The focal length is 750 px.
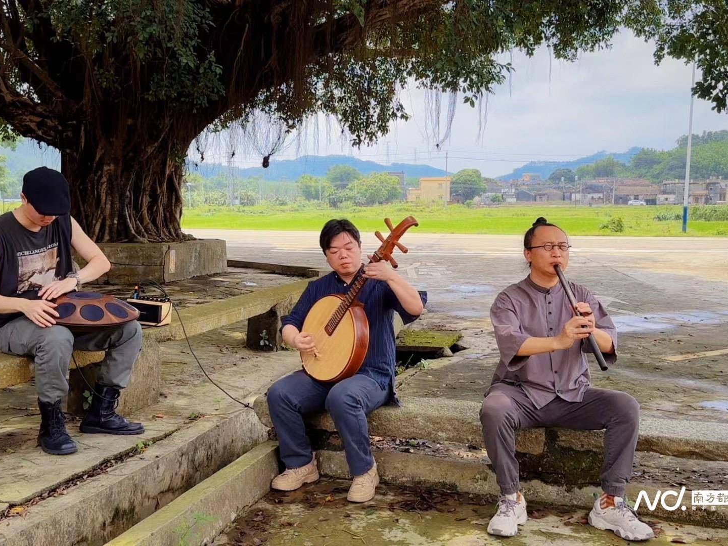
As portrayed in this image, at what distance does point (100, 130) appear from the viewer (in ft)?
34.7

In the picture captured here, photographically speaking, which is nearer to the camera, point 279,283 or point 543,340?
point 543,340

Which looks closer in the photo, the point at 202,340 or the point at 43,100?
the point at 202,340

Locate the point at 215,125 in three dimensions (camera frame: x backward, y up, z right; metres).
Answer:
(-11.94, 2.35, -2.35)

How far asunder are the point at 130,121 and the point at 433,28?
174 inches

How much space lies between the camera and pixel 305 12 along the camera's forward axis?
9.01m

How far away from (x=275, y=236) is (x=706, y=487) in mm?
26640

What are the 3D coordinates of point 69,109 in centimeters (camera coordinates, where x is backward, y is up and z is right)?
(-1066, 229, -415)

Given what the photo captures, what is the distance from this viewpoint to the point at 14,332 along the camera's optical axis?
3667 mm

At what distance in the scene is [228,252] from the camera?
68.6 ft

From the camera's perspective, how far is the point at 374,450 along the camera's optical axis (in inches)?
149

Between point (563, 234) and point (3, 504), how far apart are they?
8.64ft

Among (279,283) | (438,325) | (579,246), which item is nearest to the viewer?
(438,325)

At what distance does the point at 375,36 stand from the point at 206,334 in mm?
4801

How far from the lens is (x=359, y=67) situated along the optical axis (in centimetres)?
1172

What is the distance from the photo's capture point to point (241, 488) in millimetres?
3428

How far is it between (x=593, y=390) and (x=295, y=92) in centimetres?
765

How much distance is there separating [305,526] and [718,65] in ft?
25.0

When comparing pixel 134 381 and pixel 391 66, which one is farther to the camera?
pixel 391 66

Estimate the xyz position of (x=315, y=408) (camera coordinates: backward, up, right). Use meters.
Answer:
(-3.67, -0.66, -0.24)

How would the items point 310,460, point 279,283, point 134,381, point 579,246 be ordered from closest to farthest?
point 310,460, point 134,381, point 279,283, point 579,246

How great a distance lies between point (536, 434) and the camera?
11.0 feet

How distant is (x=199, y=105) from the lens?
9533 millimetres
